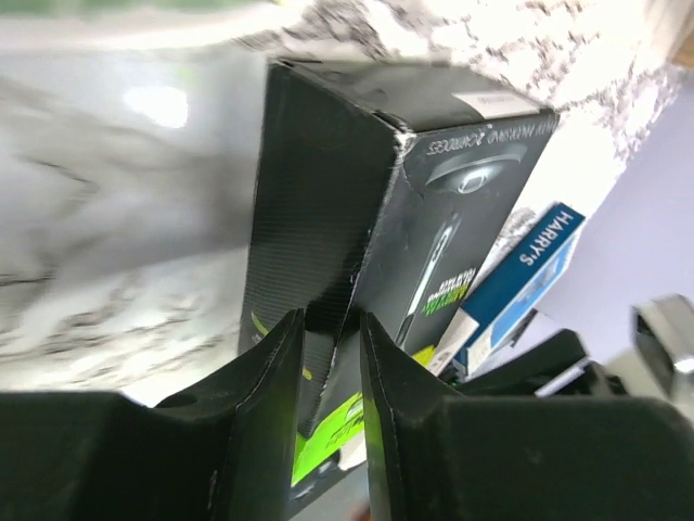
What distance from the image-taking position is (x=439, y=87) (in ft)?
0.478

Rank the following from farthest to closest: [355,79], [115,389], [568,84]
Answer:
[568,84], [115,389], [355,79]

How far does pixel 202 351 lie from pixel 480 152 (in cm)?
13.9

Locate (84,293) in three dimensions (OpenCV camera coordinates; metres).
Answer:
(-0.081, 0.009, 0.129)

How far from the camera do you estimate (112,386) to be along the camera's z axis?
16.0 cm

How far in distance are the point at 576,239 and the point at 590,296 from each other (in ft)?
1.056

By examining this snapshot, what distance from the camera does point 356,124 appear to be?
4.21 inches

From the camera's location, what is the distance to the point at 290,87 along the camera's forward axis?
121 mm

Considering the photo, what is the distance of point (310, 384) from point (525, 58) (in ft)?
0.666

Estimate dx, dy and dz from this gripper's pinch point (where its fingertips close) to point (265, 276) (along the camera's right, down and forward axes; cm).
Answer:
(-2.6, -1.5, 1.4)

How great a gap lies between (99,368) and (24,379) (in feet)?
0.074

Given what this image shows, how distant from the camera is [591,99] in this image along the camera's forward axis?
13.27 inches

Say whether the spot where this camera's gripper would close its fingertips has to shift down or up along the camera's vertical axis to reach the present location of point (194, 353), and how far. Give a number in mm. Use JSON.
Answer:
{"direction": "down", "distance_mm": 19}

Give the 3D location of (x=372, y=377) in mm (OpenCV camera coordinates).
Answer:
(5, 23, 88)

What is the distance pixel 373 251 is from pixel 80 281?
0.087 m

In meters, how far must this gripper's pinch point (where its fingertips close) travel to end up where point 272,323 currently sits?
0.032

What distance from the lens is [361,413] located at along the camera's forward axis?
21.2 centimetres

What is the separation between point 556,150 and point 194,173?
1.058 feet

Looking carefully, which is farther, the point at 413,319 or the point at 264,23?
the point at 413,319

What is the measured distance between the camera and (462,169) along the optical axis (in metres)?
0.130

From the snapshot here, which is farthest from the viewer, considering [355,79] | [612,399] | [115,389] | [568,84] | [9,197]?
[568,84]

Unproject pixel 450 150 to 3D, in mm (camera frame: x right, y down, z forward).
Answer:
(28, -32, 117)

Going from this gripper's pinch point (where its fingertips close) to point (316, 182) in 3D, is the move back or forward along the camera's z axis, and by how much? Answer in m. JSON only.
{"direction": "back", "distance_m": 0.025}

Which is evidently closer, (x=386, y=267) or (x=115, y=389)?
(x=386, y=267)

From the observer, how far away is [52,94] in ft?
0.307

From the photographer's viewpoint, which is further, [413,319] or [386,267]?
[413,319]

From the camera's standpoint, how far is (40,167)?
101 millimetres
